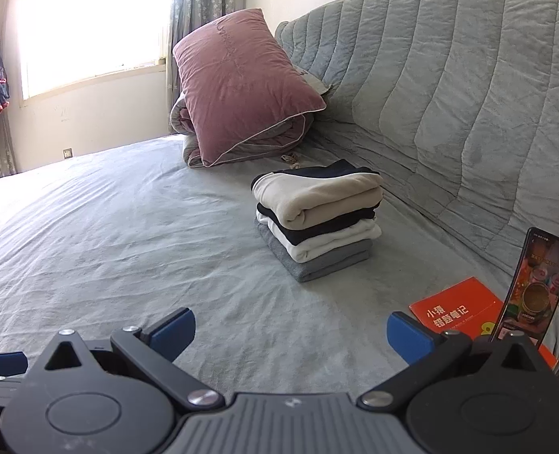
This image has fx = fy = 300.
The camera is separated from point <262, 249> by 22.3 inches.
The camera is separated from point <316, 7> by 45.2 inches.
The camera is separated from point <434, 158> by 23.4 inches.
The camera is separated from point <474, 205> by 20.5 inches.
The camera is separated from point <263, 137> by 40.8 inches.
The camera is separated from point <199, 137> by 34.0 inches.
